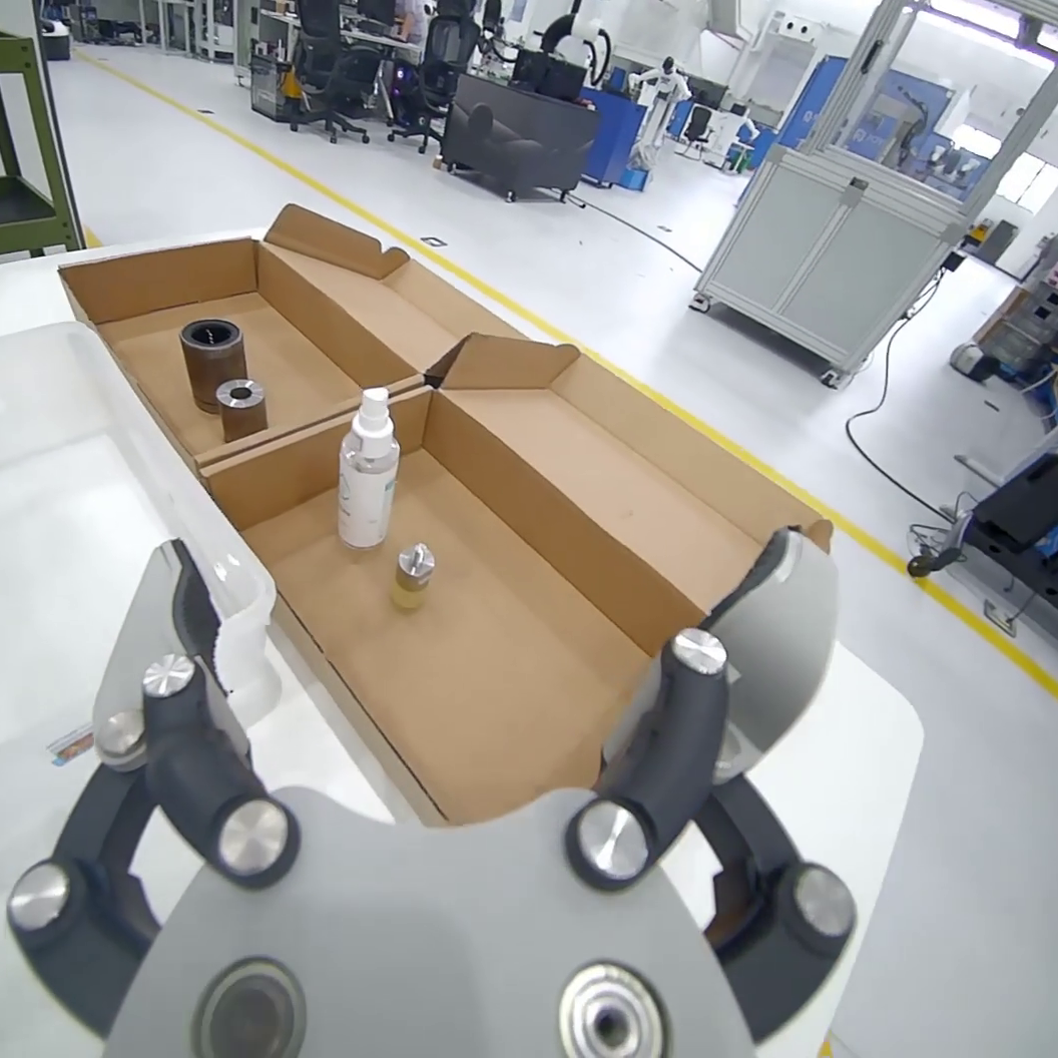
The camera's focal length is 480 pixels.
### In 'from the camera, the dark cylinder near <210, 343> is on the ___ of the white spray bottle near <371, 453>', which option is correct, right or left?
Left

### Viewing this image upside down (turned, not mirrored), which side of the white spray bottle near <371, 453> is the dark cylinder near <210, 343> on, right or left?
Right

